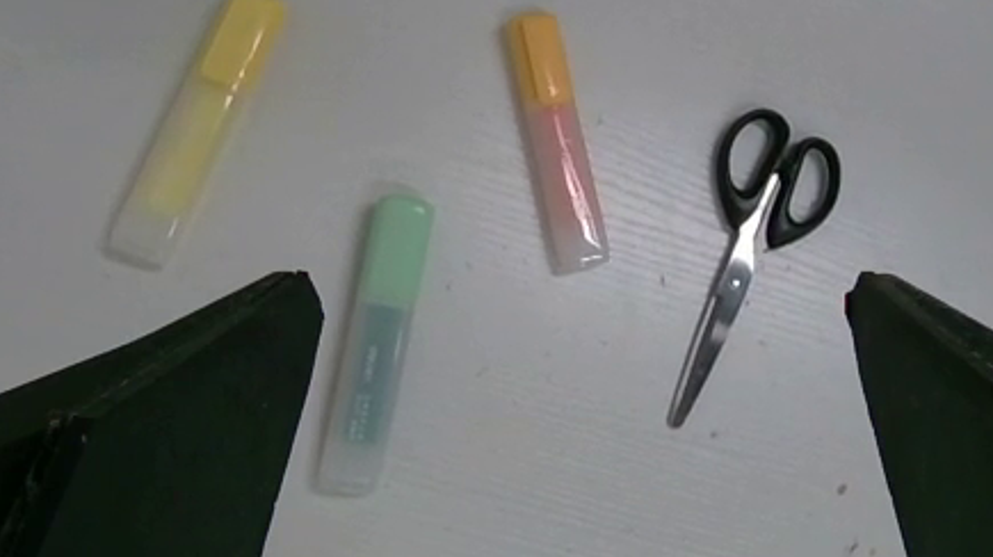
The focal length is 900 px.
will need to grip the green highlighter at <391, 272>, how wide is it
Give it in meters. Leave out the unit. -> 0.021
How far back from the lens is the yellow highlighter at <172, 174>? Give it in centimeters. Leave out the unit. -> 34.4
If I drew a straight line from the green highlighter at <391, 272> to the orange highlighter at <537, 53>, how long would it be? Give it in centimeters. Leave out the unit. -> 11.6
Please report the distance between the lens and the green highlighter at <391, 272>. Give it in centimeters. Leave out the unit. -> 35.7
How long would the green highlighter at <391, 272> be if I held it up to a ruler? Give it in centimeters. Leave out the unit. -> 11.9
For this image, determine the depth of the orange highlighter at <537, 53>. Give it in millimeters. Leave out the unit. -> 398
